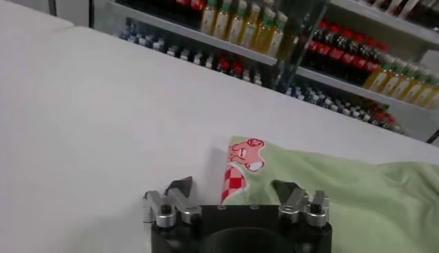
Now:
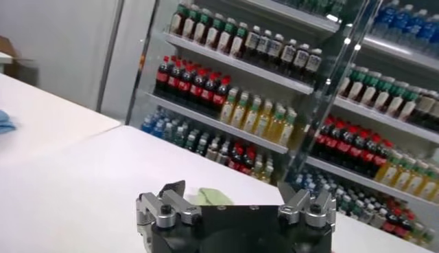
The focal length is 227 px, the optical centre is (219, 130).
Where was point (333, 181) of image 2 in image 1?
[321, 92]
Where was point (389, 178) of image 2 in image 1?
[378, 84]
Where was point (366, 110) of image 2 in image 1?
[365, 8]
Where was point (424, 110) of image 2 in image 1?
[427, 4]
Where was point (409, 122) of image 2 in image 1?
[410, 19]
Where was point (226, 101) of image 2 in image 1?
[206, 6]
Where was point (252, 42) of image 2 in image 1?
out of view
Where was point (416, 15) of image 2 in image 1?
out of view
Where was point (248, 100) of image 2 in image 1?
[232, 4]
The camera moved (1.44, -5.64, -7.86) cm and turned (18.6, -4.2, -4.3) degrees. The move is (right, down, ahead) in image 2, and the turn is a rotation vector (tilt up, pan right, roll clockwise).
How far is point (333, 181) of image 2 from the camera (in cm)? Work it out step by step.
Same point in image 1: (321, 92)
Lens distortion: small
Corrected for the turn = (321, 92) rotated by (-18.6, 4.2, 4.3) degrees = (342, 175)
Parallax in x = 342 - 333 = 9 px, too small to triangulate
Estimated depth ≈ 145.6 cm
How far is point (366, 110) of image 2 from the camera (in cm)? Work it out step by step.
Same point in image 1: (365, 8)
Lens distortion: small
Corrected for the turn = (365, 8) rotated by (-18.6, 4.2, 4.3) degrees = (379, 99)
Parallax in x = 379 - 366 = 13 px
Pixels from centre = 379 - 219 = 160 px
Depth = (focal length · move right - pixels from centre · move ahead) / parallax = (227 · 1.44 - 160 · (-7.86)) / 13 = (326.88 - (-1257.6)) / 13 = 1584.48 / 13 = 121.9 cm
